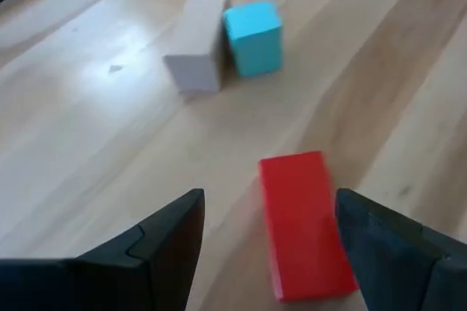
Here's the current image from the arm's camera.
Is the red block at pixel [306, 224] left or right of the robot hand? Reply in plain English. Right, I think.
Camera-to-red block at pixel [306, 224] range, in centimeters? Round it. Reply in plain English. About 12 centimetres from the camera.
